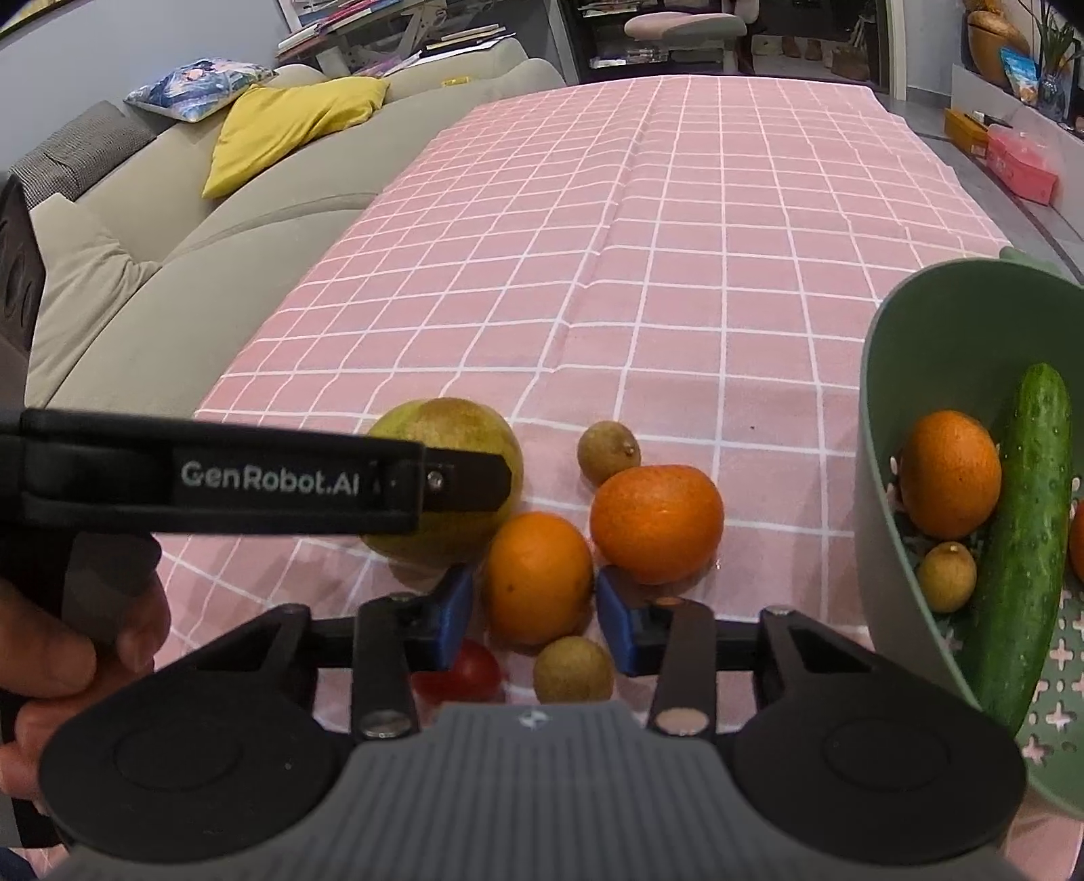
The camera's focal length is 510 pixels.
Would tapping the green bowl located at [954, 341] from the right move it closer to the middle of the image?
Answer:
Yes
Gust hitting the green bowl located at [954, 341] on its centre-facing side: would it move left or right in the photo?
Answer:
Right
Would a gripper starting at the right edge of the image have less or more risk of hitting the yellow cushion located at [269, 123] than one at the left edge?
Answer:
Less
